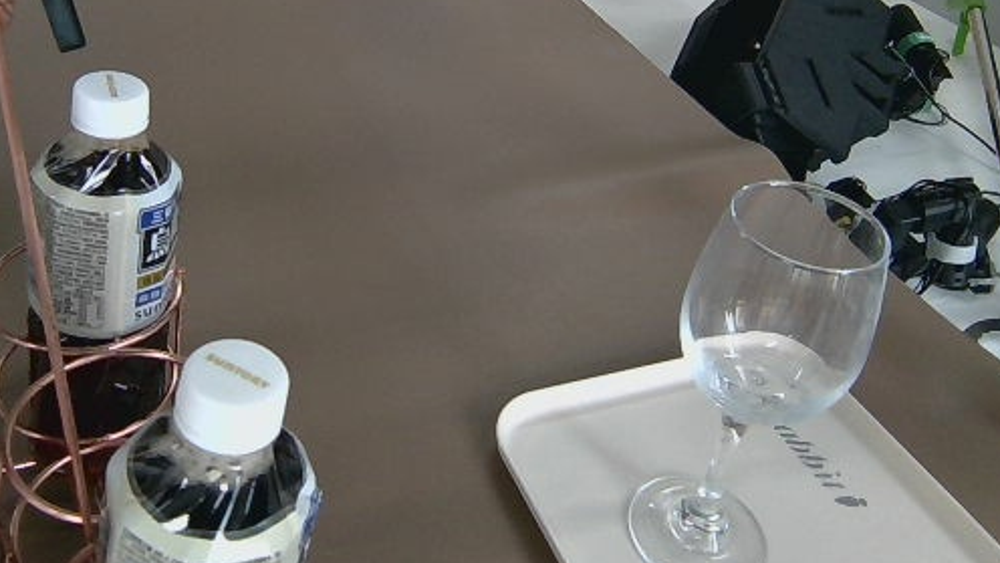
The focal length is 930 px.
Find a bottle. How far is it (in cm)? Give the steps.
Position in the image: (210, 489)
Endpoints: (105, 480), (320, 504)
Size in pixels = √((320 - 105)² + (504 - 480)²) = 216 px
Actual size ≈ 6.7 cm
Depth = focal length · actual size / size in pixels = 930 · 6.7 / 216 = 28.8 cm
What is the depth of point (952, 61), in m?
1.267
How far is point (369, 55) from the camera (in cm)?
93.6
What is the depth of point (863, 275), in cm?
35.9
